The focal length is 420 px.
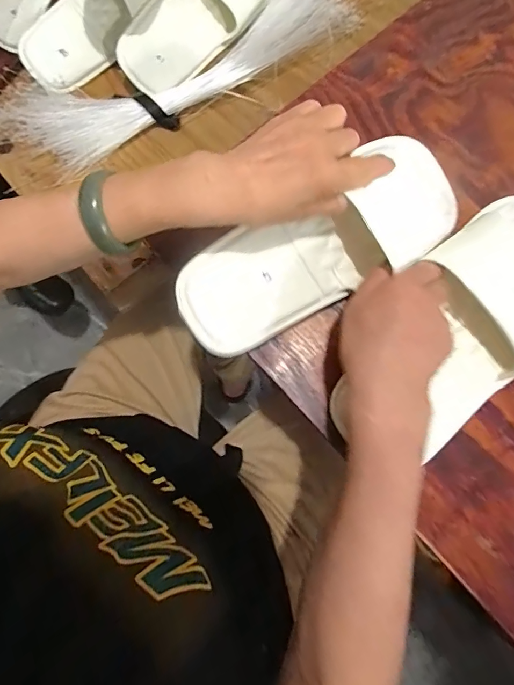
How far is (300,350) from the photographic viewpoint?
376 millimetres

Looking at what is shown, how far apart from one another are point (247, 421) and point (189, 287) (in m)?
0.28

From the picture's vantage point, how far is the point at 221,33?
1.576ft

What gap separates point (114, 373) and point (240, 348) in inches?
9.45

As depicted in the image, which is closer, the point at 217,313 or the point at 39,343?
the point at 217,313

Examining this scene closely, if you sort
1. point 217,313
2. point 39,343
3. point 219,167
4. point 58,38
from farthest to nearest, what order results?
1. point 39,343
2. point 58,38
3. point 217,313
4. point 219,167

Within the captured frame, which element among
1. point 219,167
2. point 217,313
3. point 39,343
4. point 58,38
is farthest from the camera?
point 39,343

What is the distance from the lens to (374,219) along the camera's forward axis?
31.7cm

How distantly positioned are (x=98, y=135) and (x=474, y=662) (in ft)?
3.66

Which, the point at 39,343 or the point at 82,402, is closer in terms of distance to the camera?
the point at 82,402

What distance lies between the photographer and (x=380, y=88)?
42.3 cm

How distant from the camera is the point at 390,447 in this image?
284 millimetres

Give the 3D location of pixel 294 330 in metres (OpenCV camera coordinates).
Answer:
(0.031, -0.014, 0.375)

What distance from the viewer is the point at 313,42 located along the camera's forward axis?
476 mm

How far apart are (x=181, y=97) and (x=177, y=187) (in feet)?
0.85

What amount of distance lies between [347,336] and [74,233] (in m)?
0.21

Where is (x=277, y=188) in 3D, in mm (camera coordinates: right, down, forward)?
(13, -108, 279)

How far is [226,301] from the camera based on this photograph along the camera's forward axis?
347 mm

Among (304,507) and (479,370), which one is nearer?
(479,370)

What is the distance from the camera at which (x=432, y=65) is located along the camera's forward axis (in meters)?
0.43

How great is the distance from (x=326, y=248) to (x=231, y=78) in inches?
10.32

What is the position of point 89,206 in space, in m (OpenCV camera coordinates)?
(-0.121, -0.099, 0.288)

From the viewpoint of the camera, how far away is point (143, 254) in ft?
1.44
